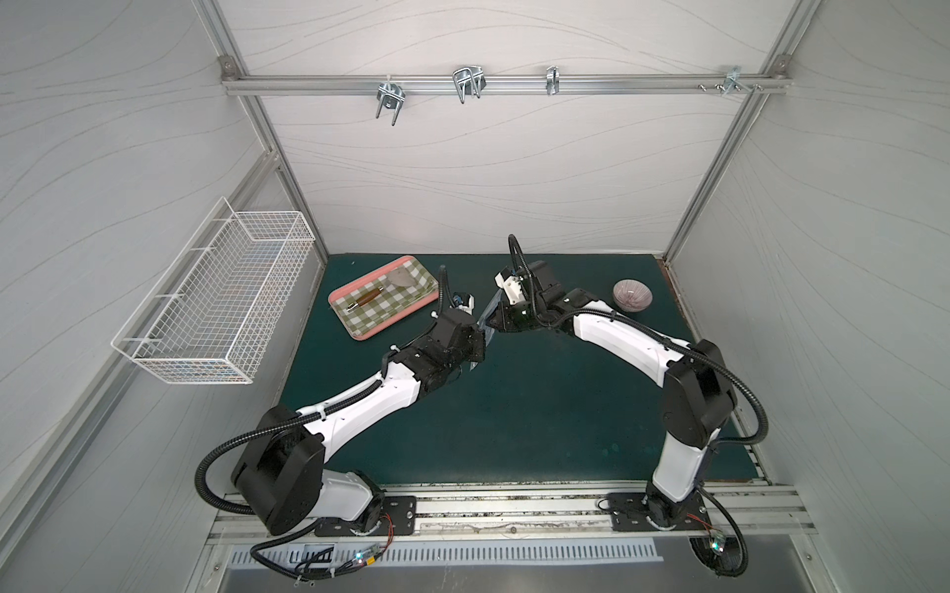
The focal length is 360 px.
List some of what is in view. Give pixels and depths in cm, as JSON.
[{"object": "green checkered cloth", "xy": [392, 292], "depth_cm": 113.2}, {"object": "white wire basket", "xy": [244, 268], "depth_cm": 77.0}, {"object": "wooden handled spatula", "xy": [400, 275], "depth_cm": 115.7}, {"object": "pink tray", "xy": [365, 306], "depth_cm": 109.3}, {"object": "striped ceramic bowl", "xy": [631, 295], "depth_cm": 111.6}]
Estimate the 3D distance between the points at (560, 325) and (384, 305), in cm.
63.6
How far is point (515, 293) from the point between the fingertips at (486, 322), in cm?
10.7
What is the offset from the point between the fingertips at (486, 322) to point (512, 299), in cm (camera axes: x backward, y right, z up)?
7.4, 5.7, 5.8
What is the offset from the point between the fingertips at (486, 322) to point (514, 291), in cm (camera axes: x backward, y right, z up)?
5.5, 6.2, 7.6
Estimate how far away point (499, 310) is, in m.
0.763
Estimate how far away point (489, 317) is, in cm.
84.4
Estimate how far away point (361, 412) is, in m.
0.492
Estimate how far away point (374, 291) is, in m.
1.112
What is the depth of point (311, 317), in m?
1.076
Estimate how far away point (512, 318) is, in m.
0.768
